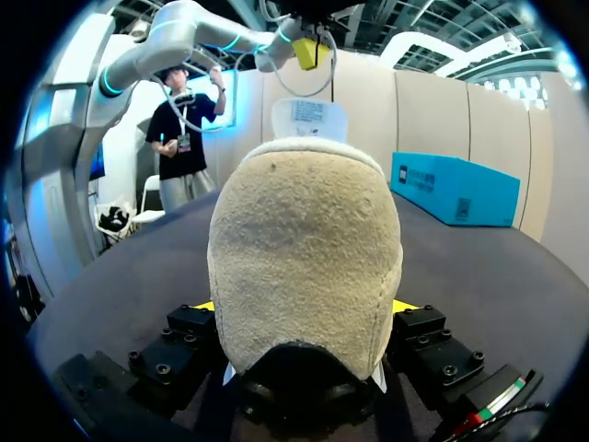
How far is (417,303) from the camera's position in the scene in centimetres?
14.6

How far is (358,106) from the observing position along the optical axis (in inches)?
56.74

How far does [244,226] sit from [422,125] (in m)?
2.076

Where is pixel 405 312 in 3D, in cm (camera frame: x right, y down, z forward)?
(4.5, 4.0, 7.5)

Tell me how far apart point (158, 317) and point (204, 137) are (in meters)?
2.098

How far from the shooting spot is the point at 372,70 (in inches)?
51.90

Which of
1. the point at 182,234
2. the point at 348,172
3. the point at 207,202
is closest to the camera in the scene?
the point at 348,172

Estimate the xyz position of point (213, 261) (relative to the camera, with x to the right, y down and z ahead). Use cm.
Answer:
(-3.3, 1.2, 6.2)

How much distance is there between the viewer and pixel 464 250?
0.230 metres

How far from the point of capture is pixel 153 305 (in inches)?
5.11

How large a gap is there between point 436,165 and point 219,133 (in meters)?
2.006

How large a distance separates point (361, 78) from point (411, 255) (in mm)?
1808

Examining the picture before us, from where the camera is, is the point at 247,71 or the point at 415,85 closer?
the point at 415,85

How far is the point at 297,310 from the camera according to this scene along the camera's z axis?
5.5 cm

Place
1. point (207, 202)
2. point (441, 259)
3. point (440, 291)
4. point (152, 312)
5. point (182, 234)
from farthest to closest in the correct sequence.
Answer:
point (207, 202) > point (182, 234) > point (441, 259) > point (440, 291) > point (152, 312)

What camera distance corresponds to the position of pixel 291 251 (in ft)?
0.184

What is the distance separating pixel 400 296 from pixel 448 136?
202.4cm

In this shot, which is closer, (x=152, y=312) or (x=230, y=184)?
(x=230, y=184)

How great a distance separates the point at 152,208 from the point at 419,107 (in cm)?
304.4

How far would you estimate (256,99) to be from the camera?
5.371 feet

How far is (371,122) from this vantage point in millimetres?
1522

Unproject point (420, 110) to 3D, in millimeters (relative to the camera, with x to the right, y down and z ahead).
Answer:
(1108, -1138, 1415)

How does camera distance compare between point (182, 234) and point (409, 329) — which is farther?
point (182, 234)
